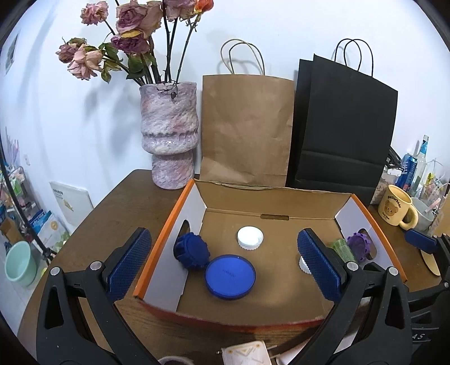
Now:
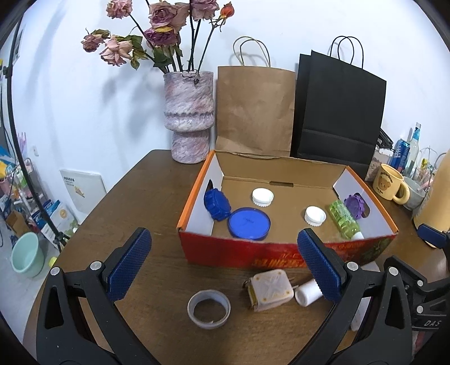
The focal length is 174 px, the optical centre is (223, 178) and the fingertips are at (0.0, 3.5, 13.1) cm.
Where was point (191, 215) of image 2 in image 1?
[153, 276]
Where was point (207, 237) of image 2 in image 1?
[169, 313]
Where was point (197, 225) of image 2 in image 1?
[163, 286]
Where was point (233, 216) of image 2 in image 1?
[211, 266]
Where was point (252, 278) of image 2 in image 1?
[224, 351]
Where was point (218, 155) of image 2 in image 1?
[198, 185]
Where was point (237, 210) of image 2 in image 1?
[217, 258]
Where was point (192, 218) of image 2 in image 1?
[154, 279]
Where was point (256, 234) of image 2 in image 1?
[237, 290]
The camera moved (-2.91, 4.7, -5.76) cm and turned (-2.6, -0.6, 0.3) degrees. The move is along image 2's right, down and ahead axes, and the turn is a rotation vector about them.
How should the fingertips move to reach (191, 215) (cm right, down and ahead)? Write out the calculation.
In image 1: (153, 276)
Lens distortion: too large to triangulate
Depth by eye ~ 20.6 cm
Right of the camera ~ -3.9 cm
Down from the camera ~ 4.5 cm
Offset = (right, down, depth) - fingertips = (-3.9, 4.5, 20.6) - (0.0, 3.5, 13.1) = (-3.9, 1.0, 7.5) cm
If I closed now, would that point be between the fingertips? no
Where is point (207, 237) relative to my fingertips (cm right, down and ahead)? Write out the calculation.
In image 1: (169, 313)
Lens distortion: too large to triangulate
Depth by eye ~ 17.1 cm
Right of the camera ~ -1.7 cm
Down from the camera ~ 6.2 cm
Offset = (right, down, depth) - fingertips = (-1.7, 6.2, 17.1) - (0.0, 3.5, 13.1) = (-1.7, 2.7, 4.0) cm
If I closed now, would that point be between the fingertips? no
